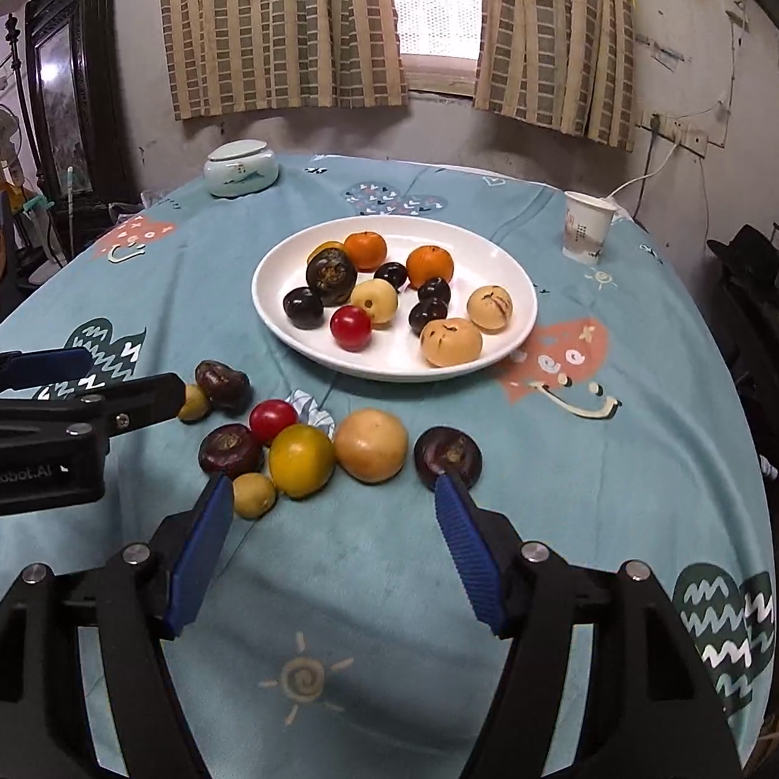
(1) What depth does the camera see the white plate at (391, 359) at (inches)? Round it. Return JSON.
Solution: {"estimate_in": 11}
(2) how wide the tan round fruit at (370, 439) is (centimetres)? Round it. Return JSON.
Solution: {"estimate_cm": 4}
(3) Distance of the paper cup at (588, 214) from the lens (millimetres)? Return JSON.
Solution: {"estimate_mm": 347}
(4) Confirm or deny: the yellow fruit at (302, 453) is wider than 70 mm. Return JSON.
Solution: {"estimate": false}
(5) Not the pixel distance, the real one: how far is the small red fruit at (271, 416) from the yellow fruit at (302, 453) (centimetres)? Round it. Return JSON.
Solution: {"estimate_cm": 4}
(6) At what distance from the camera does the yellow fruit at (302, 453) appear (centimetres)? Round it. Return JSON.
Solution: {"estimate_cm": 21}
